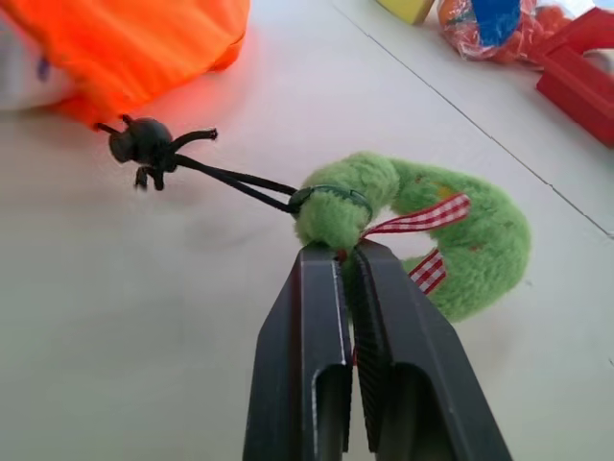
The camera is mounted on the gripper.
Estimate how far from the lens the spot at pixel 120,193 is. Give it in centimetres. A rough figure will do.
14 centimetres

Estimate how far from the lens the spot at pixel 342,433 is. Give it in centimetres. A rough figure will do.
6 centimetres

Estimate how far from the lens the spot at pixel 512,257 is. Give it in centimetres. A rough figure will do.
11 centimetres

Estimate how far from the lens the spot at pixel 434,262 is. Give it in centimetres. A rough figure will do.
11 centimetres

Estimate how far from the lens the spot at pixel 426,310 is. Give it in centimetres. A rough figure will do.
7 centimetres

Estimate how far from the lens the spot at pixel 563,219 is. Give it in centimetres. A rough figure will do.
23 centimetres

